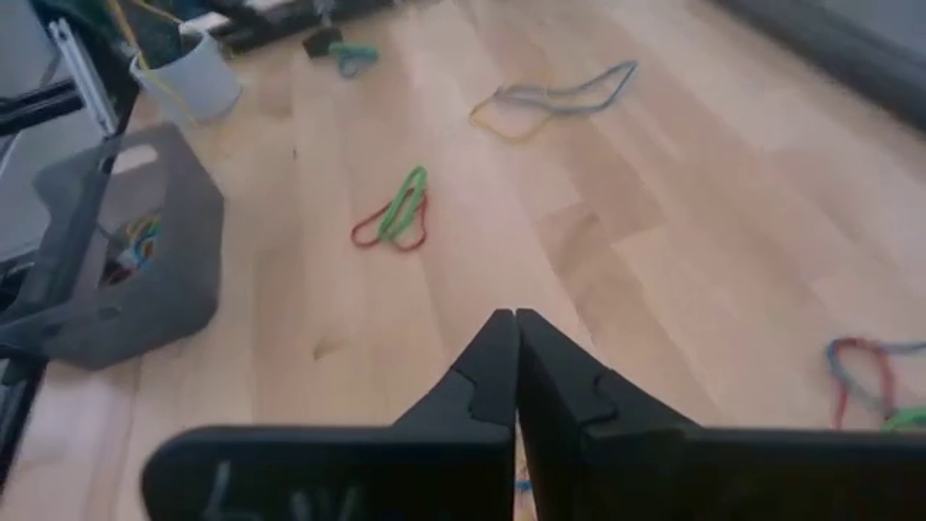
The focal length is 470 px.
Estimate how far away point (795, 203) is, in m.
0.332
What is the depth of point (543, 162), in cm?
41.0
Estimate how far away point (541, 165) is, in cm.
40.9
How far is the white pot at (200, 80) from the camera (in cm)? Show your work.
Real span ≈ 9.1 cm
Edges: (155, 98), (223, 60)
Apparent span = √((223 - 155)² + (98 - 60)²) = 78 px
Depth = focal length · real span / apparent span = 470 · 9.1 / 78 = 54.8 cm
